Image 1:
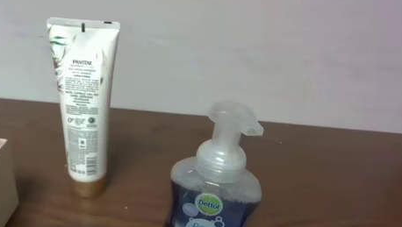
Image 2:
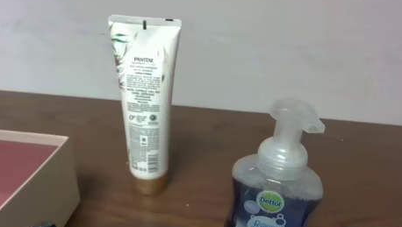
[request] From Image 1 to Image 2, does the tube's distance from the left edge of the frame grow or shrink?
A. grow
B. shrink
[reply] A. grow
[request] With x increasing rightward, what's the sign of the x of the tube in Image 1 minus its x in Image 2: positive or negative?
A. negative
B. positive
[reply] A. negative
